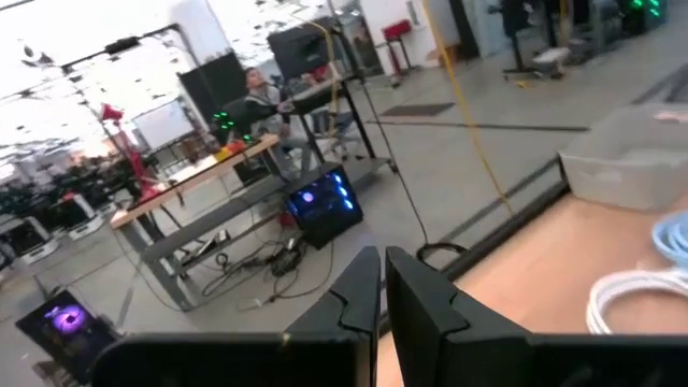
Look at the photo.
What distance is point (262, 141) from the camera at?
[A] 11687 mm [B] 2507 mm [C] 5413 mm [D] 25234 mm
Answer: [B]
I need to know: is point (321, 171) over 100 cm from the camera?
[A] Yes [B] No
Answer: [A]
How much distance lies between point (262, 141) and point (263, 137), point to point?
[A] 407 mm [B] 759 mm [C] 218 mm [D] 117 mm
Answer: [D]
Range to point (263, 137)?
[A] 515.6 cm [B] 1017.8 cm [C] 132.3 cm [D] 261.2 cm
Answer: [D]
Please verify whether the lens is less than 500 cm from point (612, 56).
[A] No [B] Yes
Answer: [B]
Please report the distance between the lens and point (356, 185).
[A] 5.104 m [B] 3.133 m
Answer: [B]
